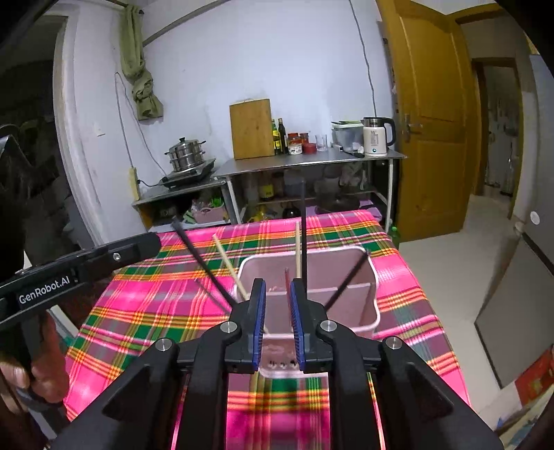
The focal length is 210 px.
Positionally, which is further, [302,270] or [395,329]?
[395,329]

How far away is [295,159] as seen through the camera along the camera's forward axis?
1.275 metres

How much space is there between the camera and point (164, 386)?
0.048 m

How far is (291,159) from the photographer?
4.247ft

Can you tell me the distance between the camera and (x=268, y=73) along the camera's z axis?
1252mm

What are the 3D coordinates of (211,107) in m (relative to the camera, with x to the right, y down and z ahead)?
(-0.497, -0.968, 1.395)

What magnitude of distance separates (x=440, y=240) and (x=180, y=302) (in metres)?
1.893

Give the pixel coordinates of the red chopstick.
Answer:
(287, 278)

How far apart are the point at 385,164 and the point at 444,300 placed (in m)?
1.011

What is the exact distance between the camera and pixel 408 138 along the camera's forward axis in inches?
43.11

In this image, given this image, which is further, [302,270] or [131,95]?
[131,95]

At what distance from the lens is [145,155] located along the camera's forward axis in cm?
138.2

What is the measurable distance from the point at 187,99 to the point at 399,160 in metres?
1.642

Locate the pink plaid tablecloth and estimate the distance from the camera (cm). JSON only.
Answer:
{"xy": [145, 311], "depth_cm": 37.1}

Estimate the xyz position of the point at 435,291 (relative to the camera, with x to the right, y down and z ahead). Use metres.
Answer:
(1.018, 0.375, 1.039)

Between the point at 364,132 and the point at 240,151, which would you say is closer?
the point at 364,132

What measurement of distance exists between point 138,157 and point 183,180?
518 mm

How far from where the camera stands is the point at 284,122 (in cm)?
144.1

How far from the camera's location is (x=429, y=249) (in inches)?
53.57
